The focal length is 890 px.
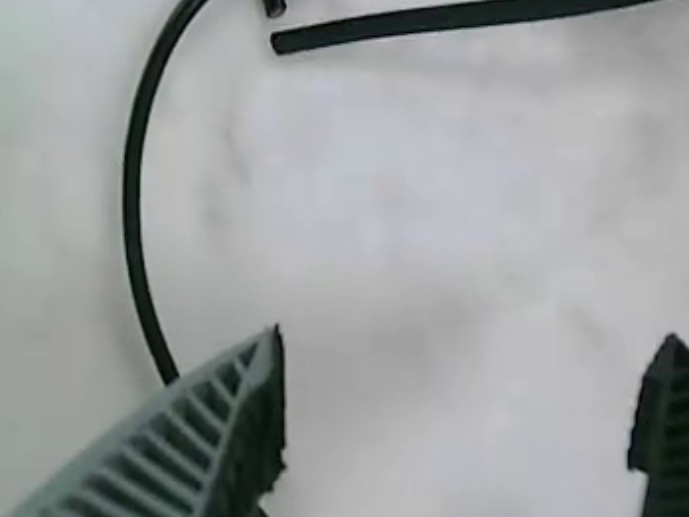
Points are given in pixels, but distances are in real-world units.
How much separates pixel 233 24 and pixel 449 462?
0.297ft

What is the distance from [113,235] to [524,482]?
87 mm

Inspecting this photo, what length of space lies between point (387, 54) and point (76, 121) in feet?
0.20

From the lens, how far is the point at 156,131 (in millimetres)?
171

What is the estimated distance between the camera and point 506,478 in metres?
0.16

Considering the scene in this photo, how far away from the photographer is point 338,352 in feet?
0.53

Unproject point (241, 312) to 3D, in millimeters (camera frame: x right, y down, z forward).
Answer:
(-19, 10, 165)

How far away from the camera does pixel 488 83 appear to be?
16.1cm

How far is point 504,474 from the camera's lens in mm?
156

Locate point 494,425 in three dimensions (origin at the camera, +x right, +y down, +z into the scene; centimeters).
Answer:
(2.6, 2.9, 15.7)

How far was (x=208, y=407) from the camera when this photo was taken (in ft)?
0.36

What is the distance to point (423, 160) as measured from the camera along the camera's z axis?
0.16 meters

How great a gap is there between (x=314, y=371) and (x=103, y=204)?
0.171 feet

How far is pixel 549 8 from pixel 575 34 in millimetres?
11

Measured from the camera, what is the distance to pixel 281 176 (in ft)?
0.54

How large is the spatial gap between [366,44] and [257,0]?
0.02 m

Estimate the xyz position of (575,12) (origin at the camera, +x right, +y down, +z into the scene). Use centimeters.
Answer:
(3.9, -4.2, 15.0)

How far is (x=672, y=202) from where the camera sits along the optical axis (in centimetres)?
15.4
